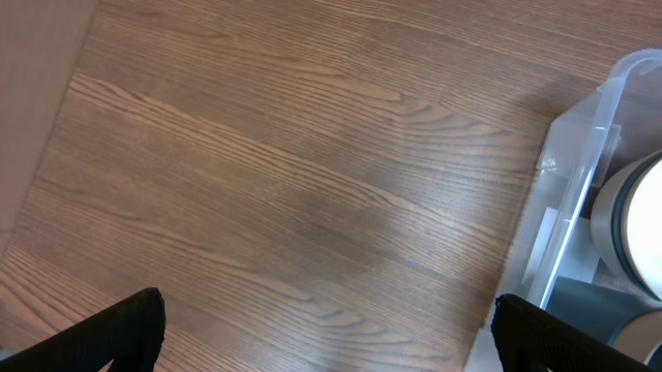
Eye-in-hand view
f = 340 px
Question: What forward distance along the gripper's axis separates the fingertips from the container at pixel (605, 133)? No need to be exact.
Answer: 0.19 metres

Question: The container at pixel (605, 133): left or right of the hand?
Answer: Right

